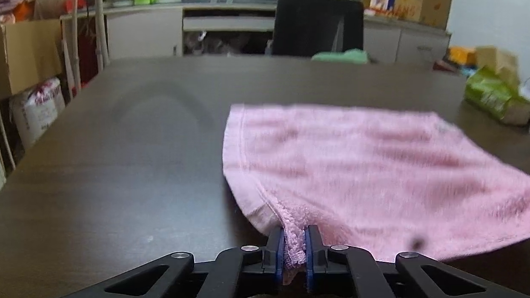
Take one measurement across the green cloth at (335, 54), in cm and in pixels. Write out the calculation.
Actual size ≈ 23.7 cm
Edges: (317, 53), (367, 57)
Apparent size = √((367 − 317)² + (57 − 53)²) = 50 px
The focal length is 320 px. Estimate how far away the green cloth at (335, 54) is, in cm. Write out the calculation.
Depth = focal length × actual size ÷ apparent size = 320 × 23.7 ÷ 50 = 151.7 cm
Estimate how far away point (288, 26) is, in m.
1.434
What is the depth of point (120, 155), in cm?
30.5
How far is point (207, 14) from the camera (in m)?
1.532
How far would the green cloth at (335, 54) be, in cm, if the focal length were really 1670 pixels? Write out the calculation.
Depth = focal length × actual size ÷ apparent size = 1670 × 23.7 ÷ 50 = 791.6 cm
